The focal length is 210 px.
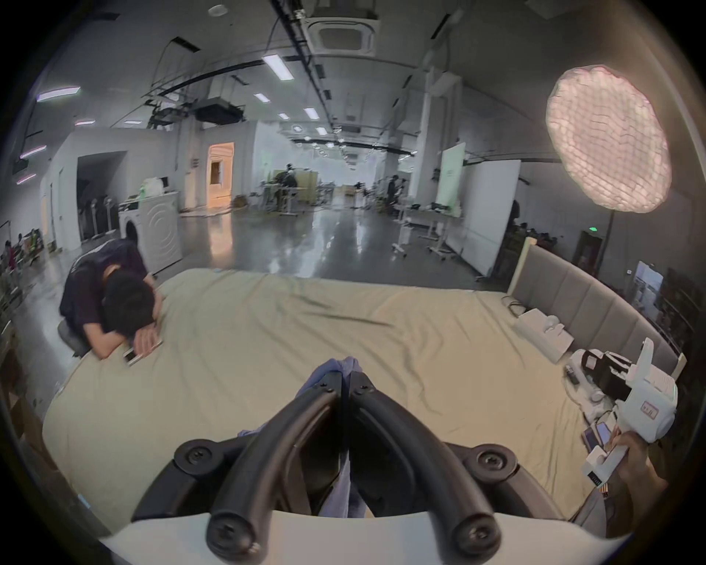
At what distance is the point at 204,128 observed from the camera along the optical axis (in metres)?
4.701

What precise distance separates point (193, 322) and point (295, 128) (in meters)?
7.982

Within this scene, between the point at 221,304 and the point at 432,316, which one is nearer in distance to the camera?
the point at 221,304

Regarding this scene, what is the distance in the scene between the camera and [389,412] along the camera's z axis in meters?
0.068

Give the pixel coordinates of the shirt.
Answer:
(343, 364)

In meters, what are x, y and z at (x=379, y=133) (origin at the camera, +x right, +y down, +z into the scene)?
(0.924, -5.282, 6.122)

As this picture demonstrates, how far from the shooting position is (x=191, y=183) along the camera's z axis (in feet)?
16.889

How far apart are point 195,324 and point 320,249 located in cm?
256.1

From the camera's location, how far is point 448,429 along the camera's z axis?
1.235 feet

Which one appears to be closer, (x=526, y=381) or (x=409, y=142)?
(x=526, y=381)

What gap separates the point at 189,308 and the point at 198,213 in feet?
20.753

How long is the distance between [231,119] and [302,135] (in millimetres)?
2587

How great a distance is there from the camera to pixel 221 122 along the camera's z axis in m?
4.605

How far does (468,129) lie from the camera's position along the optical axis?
15.589ft

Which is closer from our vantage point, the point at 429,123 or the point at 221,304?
the point at 221,304

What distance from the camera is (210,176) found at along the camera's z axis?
5719 millimetres

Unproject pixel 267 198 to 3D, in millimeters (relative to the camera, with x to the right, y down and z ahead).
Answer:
(-2647, -2636, 5828)

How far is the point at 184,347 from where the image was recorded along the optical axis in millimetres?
472
